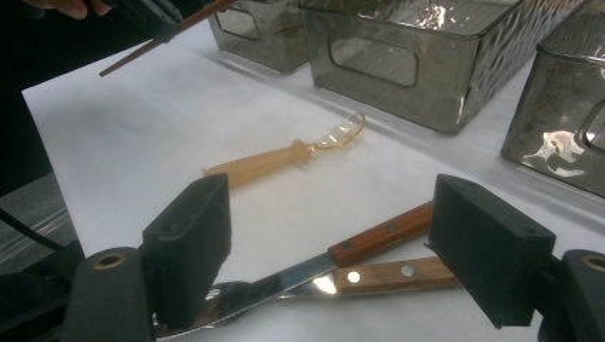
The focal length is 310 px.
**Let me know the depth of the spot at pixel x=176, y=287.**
Roughly 67 millimetres

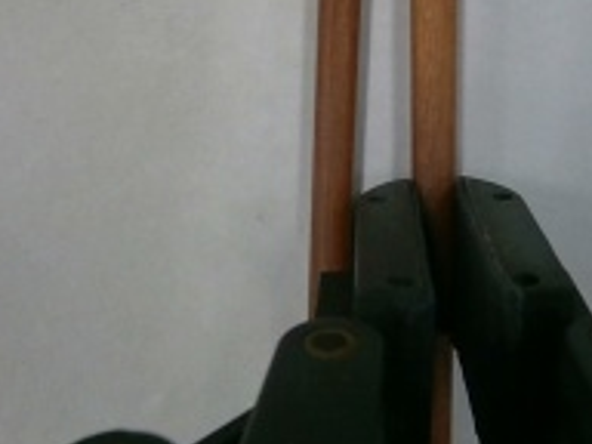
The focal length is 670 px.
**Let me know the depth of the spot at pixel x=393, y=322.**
Roughly 73 millimetres

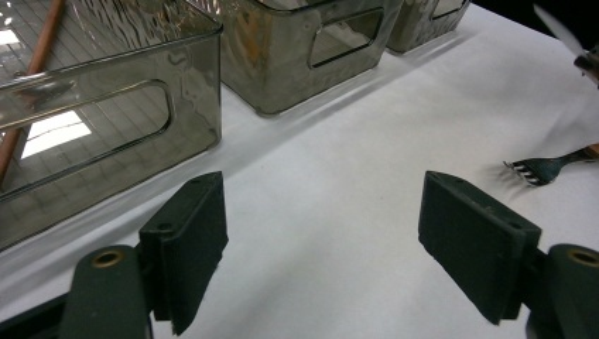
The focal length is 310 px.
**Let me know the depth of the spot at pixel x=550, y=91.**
Roughly 331 millimetres

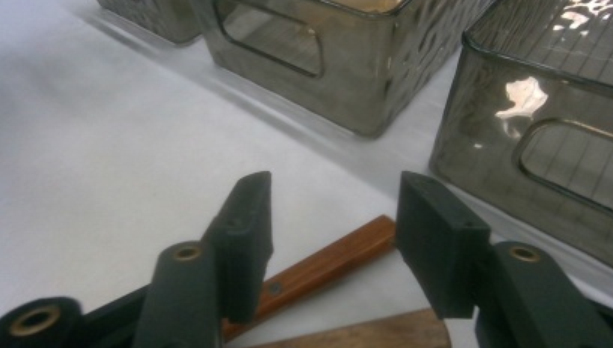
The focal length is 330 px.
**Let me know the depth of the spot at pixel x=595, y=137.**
Roughly 104 millimetres

